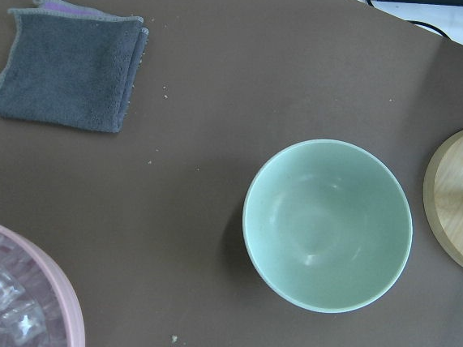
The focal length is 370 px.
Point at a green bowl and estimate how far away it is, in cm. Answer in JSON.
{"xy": [327, 216], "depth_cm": 34.3}
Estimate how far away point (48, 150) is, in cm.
35.6
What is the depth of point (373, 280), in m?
0.296
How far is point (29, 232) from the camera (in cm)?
33.6
